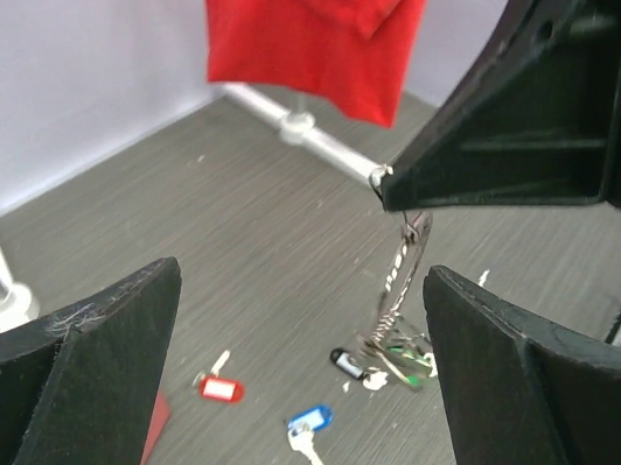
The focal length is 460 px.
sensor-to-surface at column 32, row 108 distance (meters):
0.61
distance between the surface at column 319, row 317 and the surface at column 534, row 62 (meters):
0.44
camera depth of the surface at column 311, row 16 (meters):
0.57
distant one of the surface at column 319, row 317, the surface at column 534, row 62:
surface at column 319, row 317
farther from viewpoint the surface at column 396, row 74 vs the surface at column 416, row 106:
surface at column 416, row 106
